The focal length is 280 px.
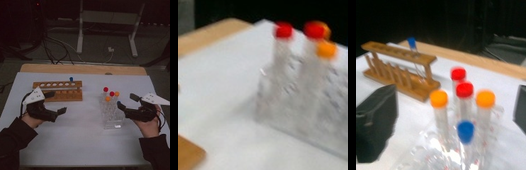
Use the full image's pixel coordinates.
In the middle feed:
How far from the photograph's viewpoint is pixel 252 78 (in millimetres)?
450

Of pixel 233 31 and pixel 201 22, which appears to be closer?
pixel 233 31

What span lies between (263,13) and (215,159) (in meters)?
1.207

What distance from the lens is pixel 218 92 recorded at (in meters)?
0.406

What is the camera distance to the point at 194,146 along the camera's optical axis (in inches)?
11.37

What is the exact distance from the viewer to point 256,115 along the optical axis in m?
0.358

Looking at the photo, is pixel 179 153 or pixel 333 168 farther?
pixel 333 168

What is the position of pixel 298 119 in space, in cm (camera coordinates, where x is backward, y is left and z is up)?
(-33.7, -4.3, -4.2)

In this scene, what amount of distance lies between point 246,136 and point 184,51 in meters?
0.277

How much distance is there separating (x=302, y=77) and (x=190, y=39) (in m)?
0.348

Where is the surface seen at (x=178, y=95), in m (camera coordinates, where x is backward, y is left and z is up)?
(-0.388, 0.119, -0.015)

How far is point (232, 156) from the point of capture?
0.993 feet

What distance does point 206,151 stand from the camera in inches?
11.98

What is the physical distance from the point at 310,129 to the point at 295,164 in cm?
5.0

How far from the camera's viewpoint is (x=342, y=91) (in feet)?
1.040

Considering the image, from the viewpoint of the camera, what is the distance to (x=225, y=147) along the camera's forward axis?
313 mm

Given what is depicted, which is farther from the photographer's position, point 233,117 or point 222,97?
point 222,97
